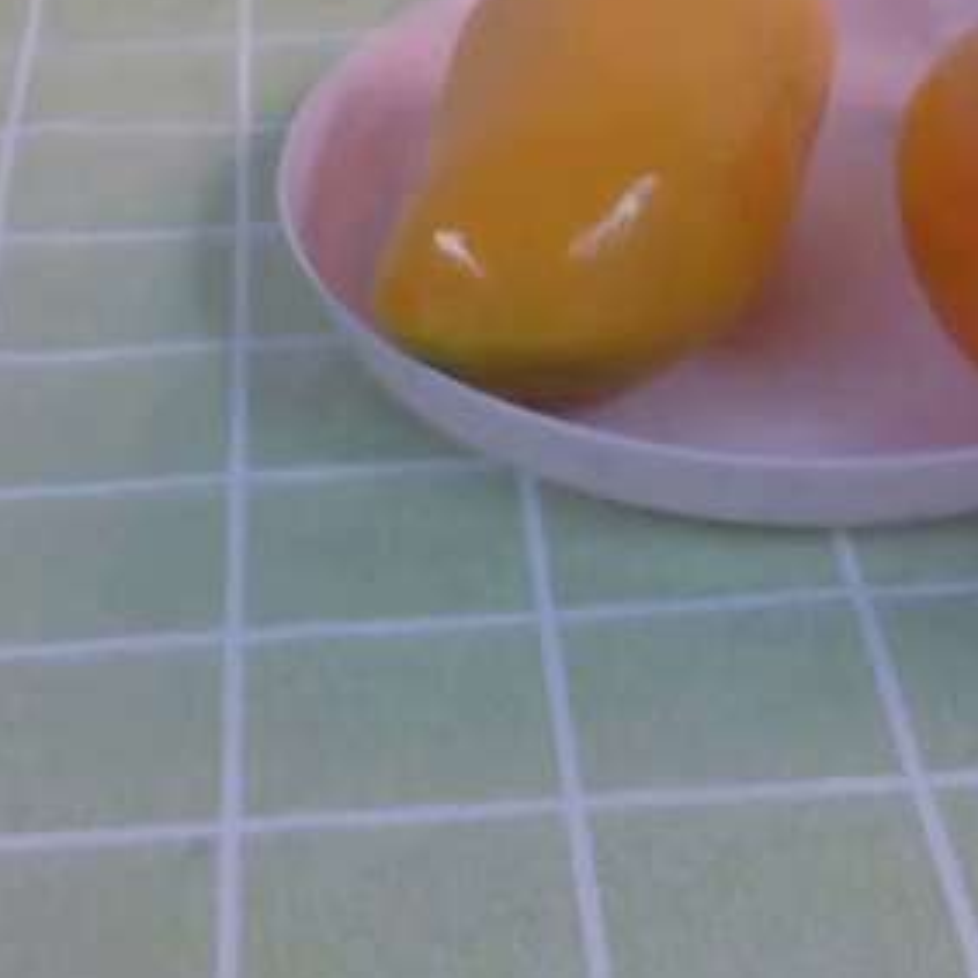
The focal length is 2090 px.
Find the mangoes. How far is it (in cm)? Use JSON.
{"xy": [625, 143], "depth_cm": 32.9}
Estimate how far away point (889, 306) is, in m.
0.378
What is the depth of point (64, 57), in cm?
47.2
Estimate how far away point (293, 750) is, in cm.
30.5
